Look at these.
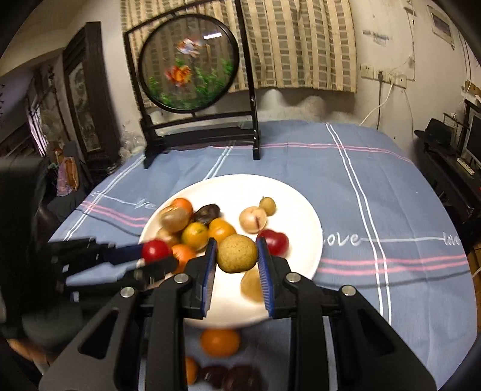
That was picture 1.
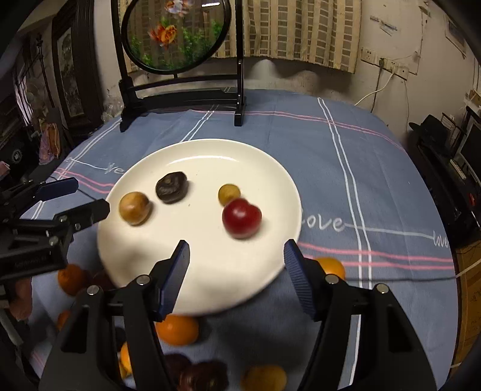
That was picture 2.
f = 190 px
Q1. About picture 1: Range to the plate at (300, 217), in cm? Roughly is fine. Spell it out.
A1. twenty-five centimetres

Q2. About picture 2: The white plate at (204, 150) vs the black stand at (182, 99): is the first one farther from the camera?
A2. no

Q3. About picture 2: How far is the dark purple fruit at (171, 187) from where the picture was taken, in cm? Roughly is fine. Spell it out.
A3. twenty-three centimetres

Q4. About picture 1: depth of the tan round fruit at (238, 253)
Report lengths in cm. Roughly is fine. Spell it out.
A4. eleven centimetres

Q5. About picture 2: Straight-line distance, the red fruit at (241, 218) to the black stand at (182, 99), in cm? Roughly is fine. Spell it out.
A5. forty-one centimetres

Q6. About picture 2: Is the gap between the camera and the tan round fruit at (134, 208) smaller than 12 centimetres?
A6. no

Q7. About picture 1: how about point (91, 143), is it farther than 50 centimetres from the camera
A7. yes

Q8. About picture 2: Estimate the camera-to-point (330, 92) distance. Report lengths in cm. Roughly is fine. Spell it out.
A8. eighty-three centimetres

